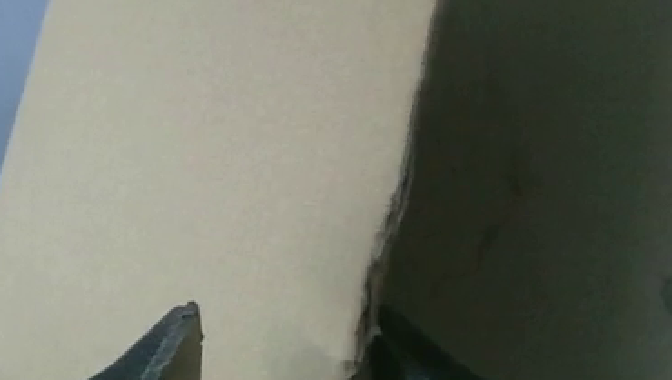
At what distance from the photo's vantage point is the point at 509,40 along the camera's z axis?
0.249 meters

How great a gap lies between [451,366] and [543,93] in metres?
0.148

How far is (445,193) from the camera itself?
0.277 meters

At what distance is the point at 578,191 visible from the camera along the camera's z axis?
8.87 inches

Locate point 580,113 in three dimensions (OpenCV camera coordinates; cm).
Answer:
(6.8, -2.2, 22.4)

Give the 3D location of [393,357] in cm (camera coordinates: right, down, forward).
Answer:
(0.8, 2.3, 11.0)

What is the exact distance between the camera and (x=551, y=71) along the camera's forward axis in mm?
234

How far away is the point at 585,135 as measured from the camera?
22.3 cm

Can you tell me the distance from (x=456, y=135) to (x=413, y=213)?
37mm

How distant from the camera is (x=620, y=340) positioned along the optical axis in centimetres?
21.3

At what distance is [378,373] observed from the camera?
0.119m

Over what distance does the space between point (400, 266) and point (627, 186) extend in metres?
0.108

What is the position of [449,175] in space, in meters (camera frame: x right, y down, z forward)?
(0.039, -0.005, 0.276)

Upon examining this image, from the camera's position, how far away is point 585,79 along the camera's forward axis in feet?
0.730

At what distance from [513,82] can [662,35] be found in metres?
0.054

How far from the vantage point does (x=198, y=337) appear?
128 mm
